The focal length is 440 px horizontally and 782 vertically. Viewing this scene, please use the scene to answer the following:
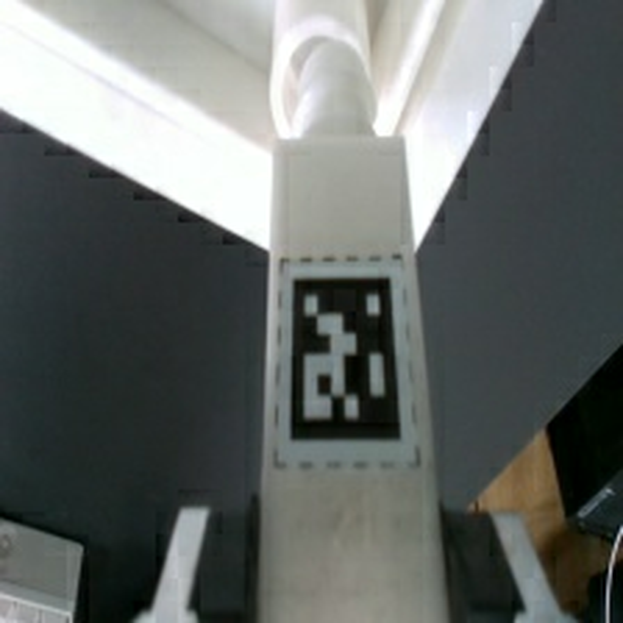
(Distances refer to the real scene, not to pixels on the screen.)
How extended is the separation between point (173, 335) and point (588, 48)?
0.204 meters

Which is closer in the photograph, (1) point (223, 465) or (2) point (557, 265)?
(2) point (557, 265)

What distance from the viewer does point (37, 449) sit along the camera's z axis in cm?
29.4

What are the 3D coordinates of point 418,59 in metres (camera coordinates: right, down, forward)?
(0.032, -0.043, 0.135)

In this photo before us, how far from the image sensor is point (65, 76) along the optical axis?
13.9 cm

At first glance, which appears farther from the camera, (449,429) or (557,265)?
(449,429)

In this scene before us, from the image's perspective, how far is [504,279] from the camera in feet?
0.718

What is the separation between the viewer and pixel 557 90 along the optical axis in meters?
0.173

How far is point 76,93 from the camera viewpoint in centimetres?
14.2

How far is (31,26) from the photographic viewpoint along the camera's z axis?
132 mm

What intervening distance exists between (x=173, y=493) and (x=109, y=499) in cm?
4.9

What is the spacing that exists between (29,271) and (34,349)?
3.9 centimetres

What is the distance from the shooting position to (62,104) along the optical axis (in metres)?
0.143

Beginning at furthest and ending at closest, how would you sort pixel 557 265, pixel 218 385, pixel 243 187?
pixel 218 385 → pixel 557 265 → pixel 243 187

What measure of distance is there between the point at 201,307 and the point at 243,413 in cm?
5.9

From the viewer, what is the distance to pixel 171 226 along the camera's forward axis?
20.4 centimetres

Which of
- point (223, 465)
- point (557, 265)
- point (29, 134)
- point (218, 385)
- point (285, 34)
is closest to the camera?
point (285, 34)

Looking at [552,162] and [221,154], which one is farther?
[552,162]

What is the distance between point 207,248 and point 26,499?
0.221 metres

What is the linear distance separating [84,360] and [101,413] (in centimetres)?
3.2

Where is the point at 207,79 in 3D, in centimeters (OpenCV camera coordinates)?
(-3.7, -4.3, 14.9)

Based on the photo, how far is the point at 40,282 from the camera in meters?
0.221

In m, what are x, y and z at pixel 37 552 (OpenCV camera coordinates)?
(-0.218, 0.108, 0.344)
